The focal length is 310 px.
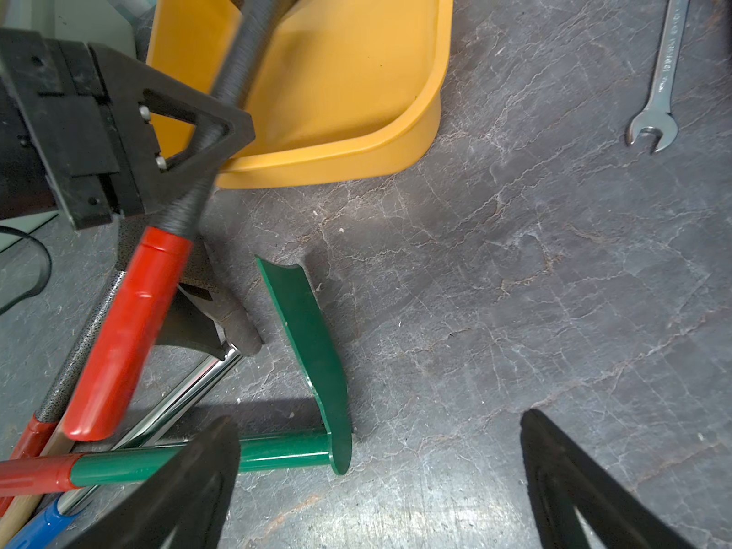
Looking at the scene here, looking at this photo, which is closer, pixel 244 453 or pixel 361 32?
pixel 244 453

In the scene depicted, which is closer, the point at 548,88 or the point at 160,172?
the point at 160,172

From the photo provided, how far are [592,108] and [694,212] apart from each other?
0.085 metres

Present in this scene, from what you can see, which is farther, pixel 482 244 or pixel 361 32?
pixel 361 32

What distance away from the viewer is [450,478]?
0.199m

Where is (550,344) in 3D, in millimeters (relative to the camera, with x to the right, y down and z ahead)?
(115, 41, 189)

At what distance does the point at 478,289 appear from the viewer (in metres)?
0.209

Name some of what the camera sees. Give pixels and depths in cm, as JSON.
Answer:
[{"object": "wrench", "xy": [658, 95], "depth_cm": 18.3}, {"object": "red handle", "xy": [126, 333], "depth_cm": 16.0}]

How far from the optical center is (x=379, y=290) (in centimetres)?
23.5

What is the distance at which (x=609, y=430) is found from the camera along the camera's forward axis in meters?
0.173

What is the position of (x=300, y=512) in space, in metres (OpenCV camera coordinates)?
(-0.048, 0.163, 0.234)

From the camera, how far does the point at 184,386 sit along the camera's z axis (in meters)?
0.266

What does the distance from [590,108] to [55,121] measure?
286 mm

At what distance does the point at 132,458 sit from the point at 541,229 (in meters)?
0.341

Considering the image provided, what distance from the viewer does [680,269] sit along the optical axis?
17.0 centimetres

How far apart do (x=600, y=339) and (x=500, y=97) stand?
16.8cm

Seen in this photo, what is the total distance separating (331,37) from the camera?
0.922 ft

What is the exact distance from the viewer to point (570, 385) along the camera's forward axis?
0.597ft
